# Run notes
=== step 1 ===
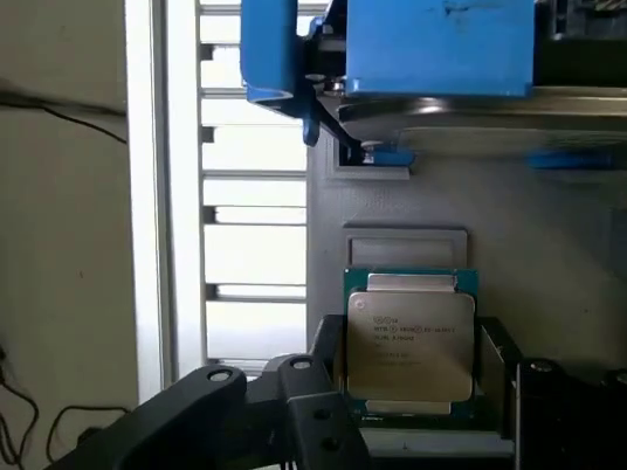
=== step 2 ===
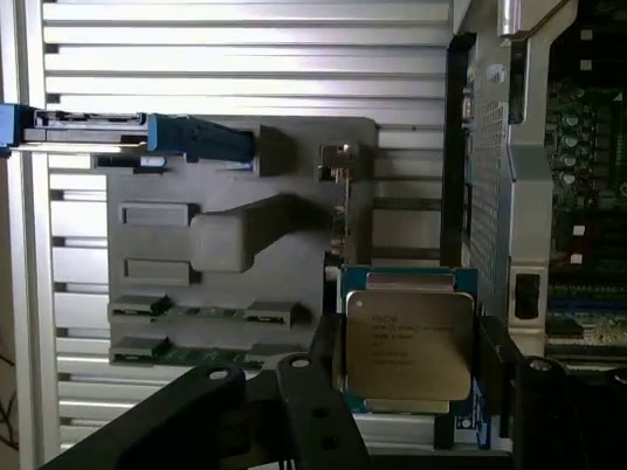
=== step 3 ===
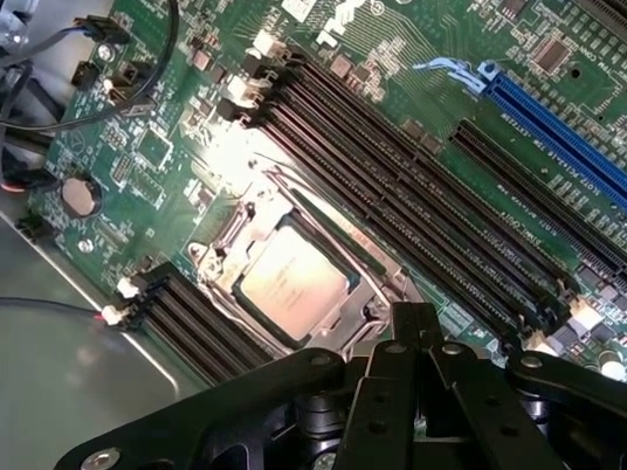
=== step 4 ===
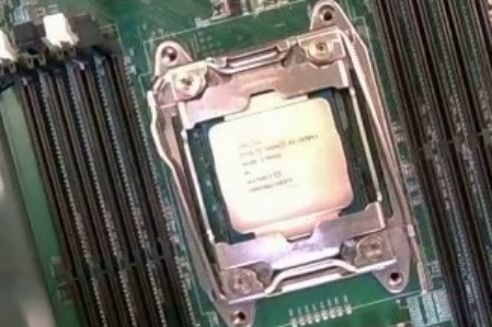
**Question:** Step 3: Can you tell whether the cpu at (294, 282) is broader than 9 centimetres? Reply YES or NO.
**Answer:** NO

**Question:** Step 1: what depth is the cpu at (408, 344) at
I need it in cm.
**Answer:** Close to 14.1 centimetres.

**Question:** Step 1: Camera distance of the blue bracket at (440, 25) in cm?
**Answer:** The depth is 6.2 centimetres.

